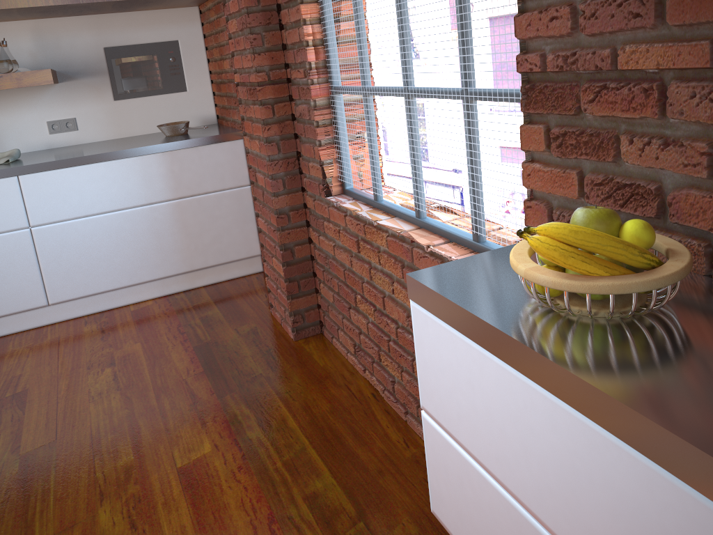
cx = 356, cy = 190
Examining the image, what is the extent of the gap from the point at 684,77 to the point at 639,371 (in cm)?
45

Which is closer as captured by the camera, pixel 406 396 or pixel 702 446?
pixel 702 446

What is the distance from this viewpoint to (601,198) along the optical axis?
106cm

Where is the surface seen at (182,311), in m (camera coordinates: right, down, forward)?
(-0.92, 0.64, 3.26)

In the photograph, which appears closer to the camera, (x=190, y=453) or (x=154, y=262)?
(x=190, y=453)

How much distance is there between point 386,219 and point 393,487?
0.80 metres

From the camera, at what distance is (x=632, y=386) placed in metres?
0.65

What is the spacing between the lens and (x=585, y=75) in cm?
106

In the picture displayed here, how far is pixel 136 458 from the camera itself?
2.06 metres

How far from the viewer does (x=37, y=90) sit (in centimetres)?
371

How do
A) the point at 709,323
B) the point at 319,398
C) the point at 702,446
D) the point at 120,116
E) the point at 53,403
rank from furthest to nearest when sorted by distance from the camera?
the point at 120,116 → the point at 53,403 → the point at 319,398 → the point at 709,323 → the point at 702,446

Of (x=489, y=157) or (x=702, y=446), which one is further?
(x=489, y=157)

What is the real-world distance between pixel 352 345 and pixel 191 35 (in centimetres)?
249

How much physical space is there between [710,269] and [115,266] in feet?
10.1

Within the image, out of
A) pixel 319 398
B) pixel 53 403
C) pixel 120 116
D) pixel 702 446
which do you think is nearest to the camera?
pixel 702 446

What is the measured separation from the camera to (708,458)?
0.54m

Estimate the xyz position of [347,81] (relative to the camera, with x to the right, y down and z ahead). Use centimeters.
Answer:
(-3, -42, 237)

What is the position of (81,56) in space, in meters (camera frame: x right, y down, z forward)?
(-1.69, -0.82, 3.77)

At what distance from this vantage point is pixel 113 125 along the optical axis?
3.90 m

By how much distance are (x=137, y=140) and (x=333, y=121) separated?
5.84 ft

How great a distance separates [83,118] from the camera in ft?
12.6

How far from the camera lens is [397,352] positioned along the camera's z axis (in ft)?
6.71

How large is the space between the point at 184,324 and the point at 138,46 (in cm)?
186
